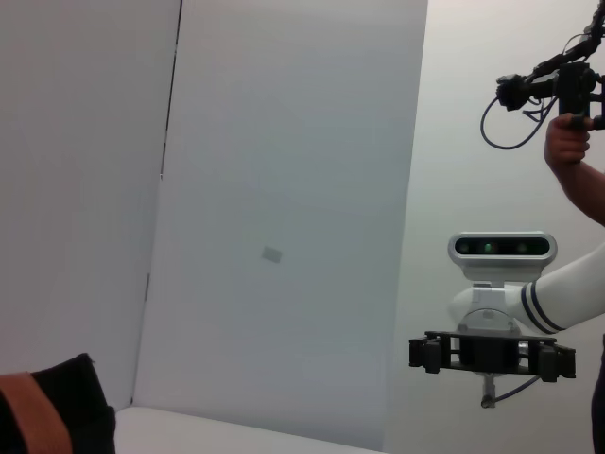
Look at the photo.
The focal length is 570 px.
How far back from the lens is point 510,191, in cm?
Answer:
218 centimeters.
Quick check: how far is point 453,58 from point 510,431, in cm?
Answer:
Around 145 centimeters.
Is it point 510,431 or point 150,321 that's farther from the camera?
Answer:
Point 510,431 sits farther back.
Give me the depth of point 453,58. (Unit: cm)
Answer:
218 centimeters from the camera.
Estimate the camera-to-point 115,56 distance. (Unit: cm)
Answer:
About 80 centimeters from the camera.
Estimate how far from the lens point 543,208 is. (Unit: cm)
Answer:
Depth: 214 centimeters.
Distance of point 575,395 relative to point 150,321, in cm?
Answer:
I'd say 187 centimeters.
